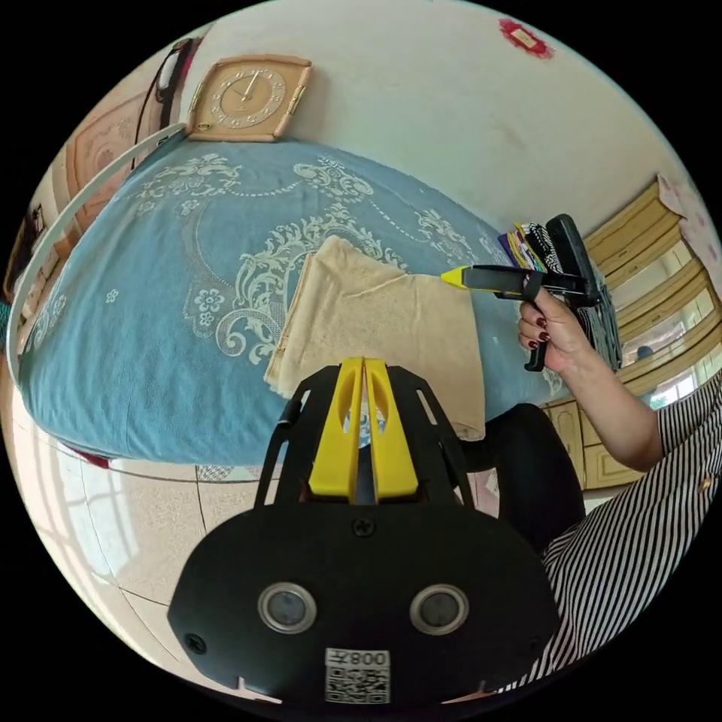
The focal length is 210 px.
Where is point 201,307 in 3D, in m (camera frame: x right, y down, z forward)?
(-0.267, -0.099, 0.277)

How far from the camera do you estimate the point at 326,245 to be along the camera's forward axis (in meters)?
0.39

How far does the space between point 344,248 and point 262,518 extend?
46.6 centimetres

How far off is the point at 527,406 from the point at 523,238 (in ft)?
3.88

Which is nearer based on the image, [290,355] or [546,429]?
[290,355]

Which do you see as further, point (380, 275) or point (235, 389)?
point (380, 275)

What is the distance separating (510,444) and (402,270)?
567 millimetres

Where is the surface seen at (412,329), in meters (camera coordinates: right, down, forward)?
(0.098, -0.079, 0.422)

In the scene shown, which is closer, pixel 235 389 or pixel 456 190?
pixel 235 389

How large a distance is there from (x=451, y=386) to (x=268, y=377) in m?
0.34

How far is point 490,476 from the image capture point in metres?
1.30

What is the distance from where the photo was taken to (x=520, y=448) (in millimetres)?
460

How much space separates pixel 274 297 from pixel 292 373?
15.1 centimetres

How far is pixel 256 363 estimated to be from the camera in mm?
292

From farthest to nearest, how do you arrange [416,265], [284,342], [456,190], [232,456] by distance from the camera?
[456,190]
[416,265]
[284,342]
[232,456]

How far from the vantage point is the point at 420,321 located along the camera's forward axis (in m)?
0.44

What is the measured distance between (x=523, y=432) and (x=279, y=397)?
615 millimetres

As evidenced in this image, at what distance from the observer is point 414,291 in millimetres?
463

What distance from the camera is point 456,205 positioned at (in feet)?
3.26

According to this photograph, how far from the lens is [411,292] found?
1.502ft

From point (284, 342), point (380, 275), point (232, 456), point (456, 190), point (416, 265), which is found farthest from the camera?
point (456, 190)

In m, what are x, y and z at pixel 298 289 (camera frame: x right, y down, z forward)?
(-0.118, -0.142, 0.355)

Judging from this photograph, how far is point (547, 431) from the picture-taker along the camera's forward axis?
1.470ft
